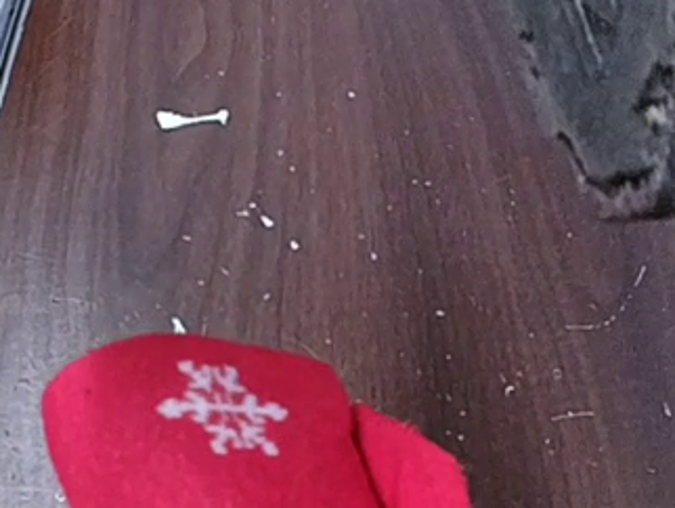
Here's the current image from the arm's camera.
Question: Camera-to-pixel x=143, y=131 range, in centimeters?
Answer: 30.7 centimetres

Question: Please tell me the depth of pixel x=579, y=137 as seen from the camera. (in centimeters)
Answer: 7.9 centimetres

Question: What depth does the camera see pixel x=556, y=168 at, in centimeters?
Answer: 32.0 centimetres

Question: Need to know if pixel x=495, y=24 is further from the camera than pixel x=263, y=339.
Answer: yep

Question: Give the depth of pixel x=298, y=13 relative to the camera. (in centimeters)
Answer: 35.6 centimetres

